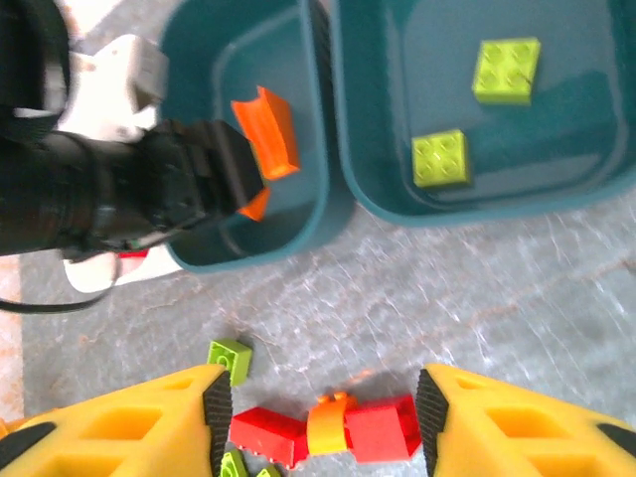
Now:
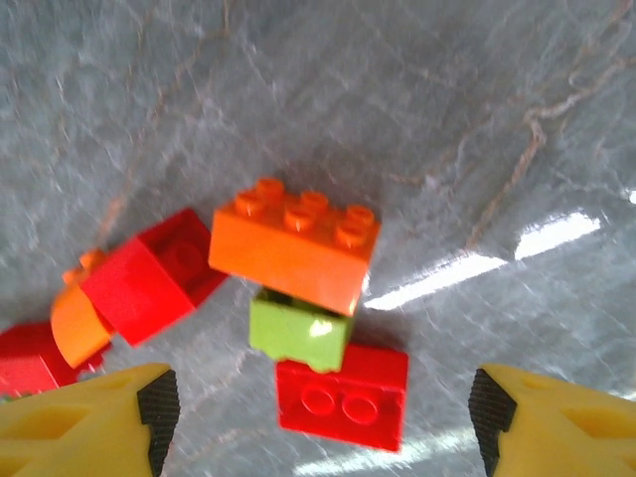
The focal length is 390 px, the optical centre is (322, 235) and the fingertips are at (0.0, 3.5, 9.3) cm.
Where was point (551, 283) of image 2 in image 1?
out of view
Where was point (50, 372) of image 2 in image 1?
[293, 451]
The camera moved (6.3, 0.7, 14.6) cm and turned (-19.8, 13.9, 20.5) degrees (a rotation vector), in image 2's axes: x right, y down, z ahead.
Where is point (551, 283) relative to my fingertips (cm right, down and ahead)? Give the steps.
Match in image 1: out of view, so can't triangulate
Estimated depth ≈ 12.8 cm
Right of the camera = (x - centre x) × depth / focal length = (551 - 322) × 12.8 / 390 = 7.5 cm
Down from the camera = (y - centre y) × depth / focal length = (283 - 235) × 12.8 / 390 = 1.6 cm
Offset = (right, down, depth) - fingertips = (7.5, 1.6, 12.8) - (0.0, 3.5, 9.3) = (7.5, -1.9, 3.5) cm
Between the fingers? no
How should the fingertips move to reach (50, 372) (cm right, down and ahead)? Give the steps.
Match in image 1: (293, 451)
Lens distortion: small
With the camera's turn undone = (293, 451) rotated by (19.8, -13.9, -20.5) degrees = (254, 316)
Shift in x = 254 - 50 = 204 px
Pixels from centre = 254 - 322 = -68 px
Depth = (focal length × move right - pixels from centre × move ahead) / shift = (390 × 6.3 - (-68) × 14.6) / 204 = (2457 - (-992.8)) / 204 = 3449.8 / 204 = 16.9 cm
Right of the camera = (x - centre x) × depth / focal length = (50 - 322) × 16.9 / 390 = -11.8 cm
Down from the camera = (y - centre y) × depth / focal length = (372 - 235) × 16.9 / 390 = 5.9 cm
Offset = (right, down, depth) - fingertips = (-11.8, 5.9, 16.9) - (0.0, 3.5, 9.3) = (-11.8, 2.4, 7.6) cm
Between the fingers? no
